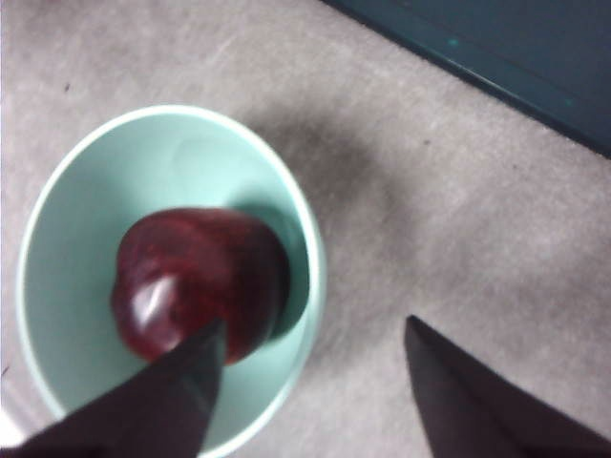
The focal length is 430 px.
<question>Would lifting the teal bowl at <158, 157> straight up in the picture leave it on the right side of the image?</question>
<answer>No.</answer>
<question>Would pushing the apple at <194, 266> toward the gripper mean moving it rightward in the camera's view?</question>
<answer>Yes.</answer>
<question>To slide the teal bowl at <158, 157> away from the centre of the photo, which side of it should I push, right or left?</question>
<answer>Right.</answer>
